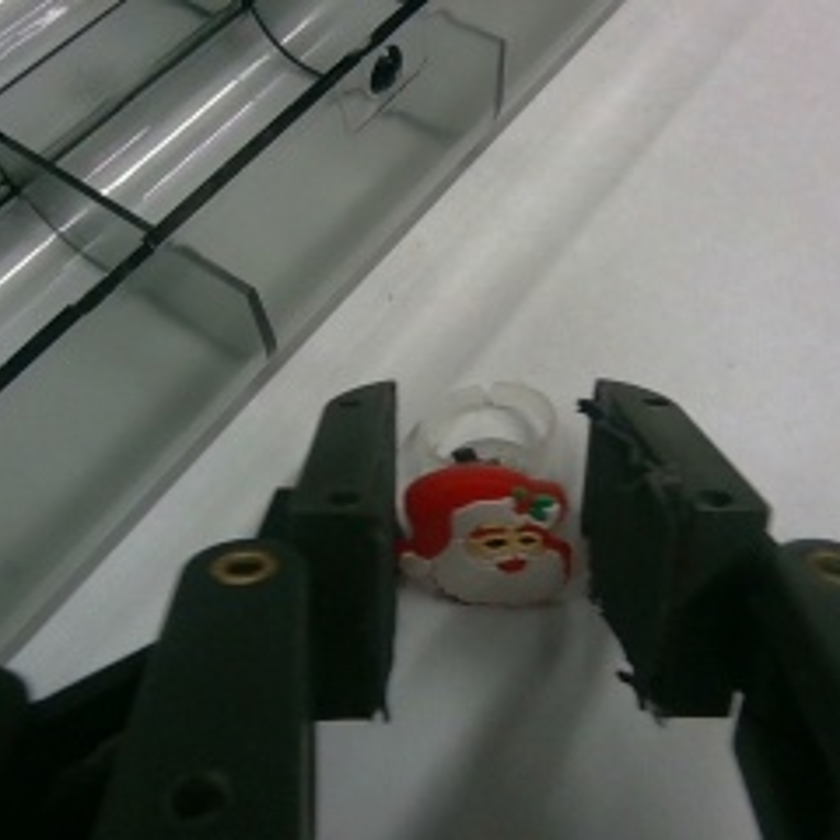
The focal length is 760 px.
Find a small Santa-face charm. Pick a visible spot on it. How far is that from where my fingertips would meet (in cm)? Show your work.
Where the fingertips would meet: at (488, 471), depth ~ 11.4 cm
Small Santa-face charm: at (481, 551), depth ~ 9.3 cm
Forward = object depth - fingertip depth = 9.3 - 11.4 = -2.1 cm
Right of the fingertips ~ -0.3 cm
Down from the fingertips ~ 0.9 cm
Total distance = sqrt(forward**2 + right**2 + down**2) = sqrt((-2.1)**2 + (-0.3)**2 + 0.9**2) = 2.3 cm
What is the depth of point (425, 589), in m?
0.11
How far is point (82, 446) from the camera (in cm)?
9.0
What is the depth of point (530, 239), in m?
0.14
